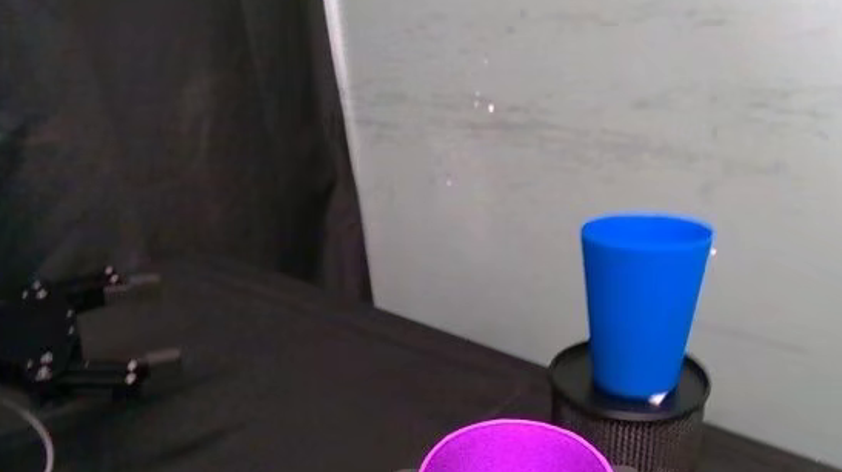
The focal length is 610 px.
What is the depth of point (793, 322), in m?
0.65
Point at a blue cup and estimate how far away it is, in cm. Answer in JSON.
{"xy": [644, 259], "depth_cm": 27.2}
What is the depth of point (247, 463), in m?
0.42
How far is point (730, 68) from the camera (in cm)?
61.1
